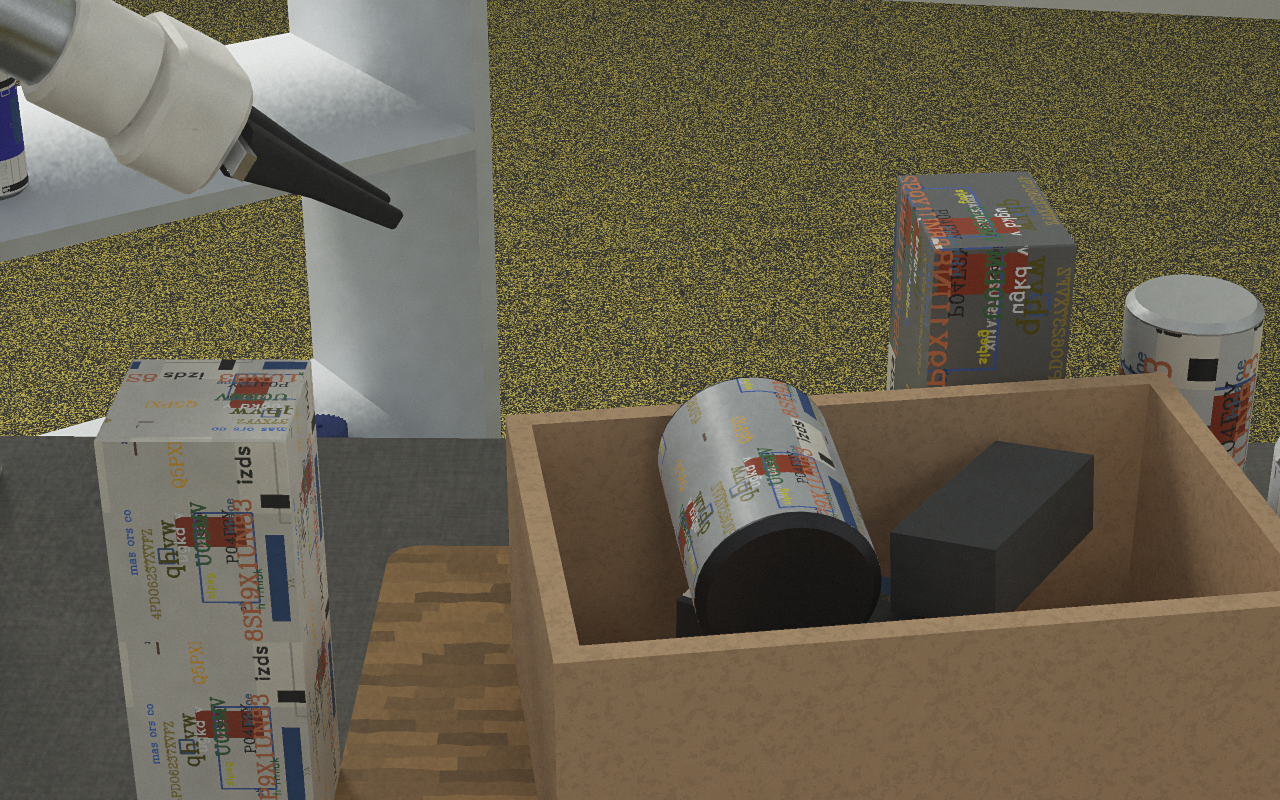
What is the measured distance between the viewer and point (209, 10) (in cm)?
429.2

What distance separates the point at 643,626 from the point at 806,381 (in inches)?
72.59

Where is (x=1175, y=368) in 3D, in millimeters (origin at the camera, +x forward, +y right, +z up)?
(1099, 255, 15)

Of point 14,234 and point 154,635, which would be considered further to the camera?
point 14,234

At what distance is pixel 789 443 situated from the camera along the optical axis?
0.922 meters

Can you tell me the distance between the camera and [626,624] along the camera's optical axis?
1.055 m

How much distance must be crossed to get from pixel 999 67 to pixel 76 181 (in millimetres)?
2533

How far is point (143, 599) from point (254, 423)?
3.22 inches

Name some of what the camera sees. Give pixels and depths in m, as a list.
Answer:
- block (992,532): 0.925 m
- box (220,579): 0.859 m

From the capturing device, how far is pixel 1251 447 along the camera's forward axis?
124.1 centimetres

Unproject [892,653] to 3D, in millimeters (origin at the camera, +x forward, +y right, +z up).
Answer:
(852, 93, -94)

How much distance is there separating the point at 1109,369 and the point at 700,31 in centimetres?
148.6

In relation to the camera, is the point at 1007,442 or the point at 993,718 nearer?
the point at 993,718

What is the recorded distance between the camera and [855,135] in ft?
12.076

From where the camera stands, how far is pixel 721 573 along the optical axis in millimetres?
884

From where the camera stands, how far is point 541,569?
2.928ft

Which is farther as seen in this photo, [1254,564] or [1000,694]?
[1254,564]

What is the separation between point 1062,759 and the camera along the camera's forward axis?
0.885 m
